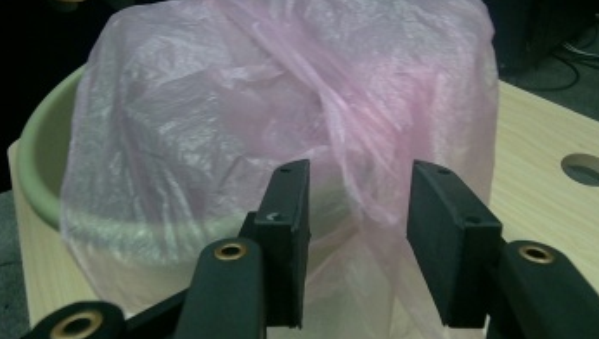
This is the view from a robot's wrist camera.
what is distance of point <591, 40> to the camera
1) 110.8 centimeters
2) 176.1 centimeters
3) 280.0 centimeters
2
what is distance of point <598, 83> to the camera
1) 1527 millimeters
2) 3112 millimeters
1
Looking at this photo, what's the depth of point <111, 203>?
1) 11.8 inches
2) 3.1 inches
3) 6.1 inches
3
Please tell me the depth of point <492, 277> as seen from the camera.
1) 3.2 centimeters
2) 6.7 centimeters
2
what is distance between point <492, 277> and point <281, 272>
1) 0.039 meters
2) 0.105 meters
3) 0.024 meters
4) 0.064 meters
1
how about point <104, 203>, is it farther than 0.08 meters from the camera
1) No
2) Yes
2
